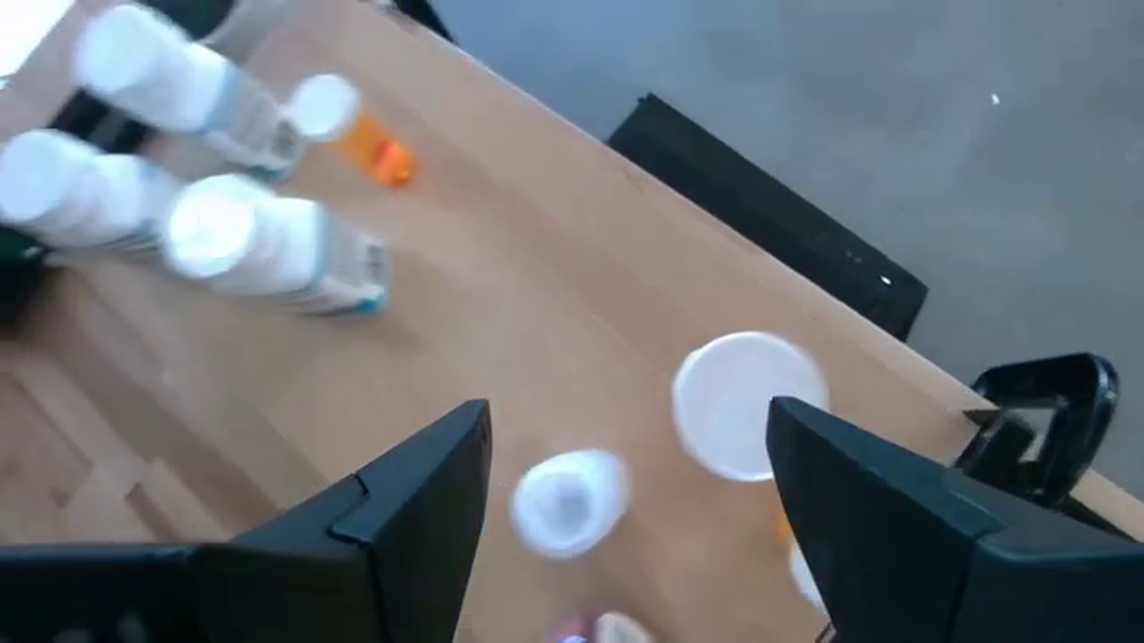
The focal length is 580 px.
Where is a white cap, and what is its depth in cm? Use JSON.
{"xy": [748, 368], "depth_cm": 17.8}
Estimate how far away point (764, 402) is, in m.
0.175
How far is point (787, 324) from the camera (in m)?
0.241
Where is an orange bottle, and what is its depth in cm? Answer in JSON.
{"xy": [331, 116], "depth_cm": 23.0}
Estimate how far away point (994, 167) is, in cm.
116.3
